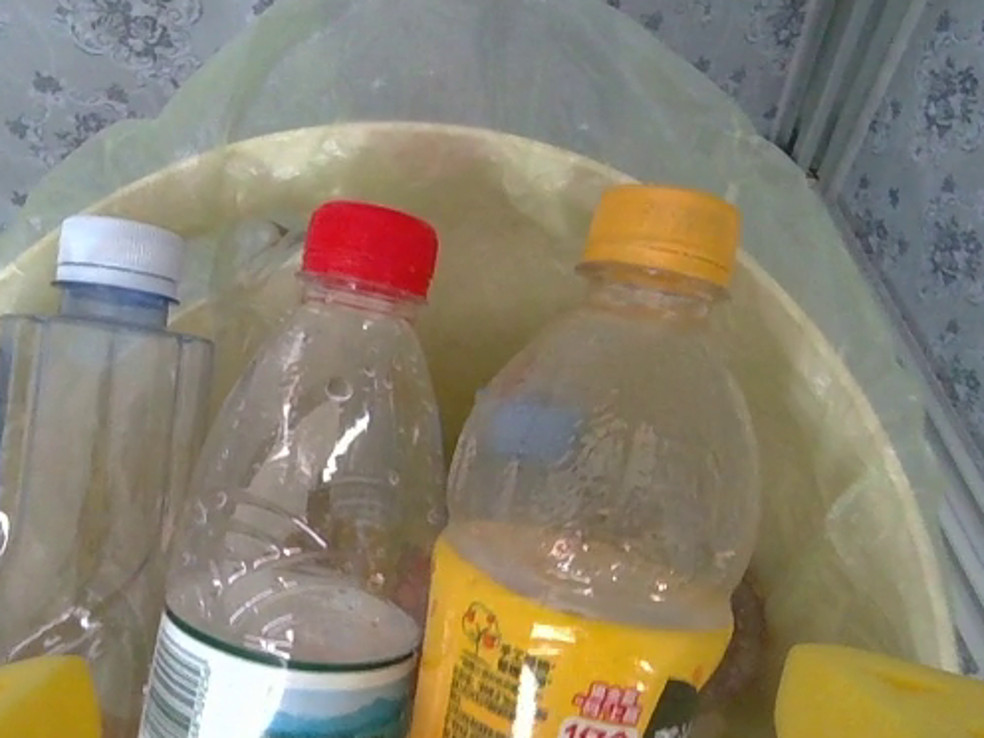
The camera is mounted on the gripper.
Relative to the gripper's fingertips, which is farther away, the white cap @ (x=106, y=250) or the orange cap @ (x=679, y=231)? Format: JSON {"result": "white cap"}
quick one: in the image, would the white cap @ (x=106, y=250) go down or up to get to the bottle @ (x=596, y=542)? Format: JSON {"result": "down"}
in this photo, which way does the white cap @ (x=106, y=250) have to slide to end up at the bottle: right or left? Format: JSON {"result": "right"}
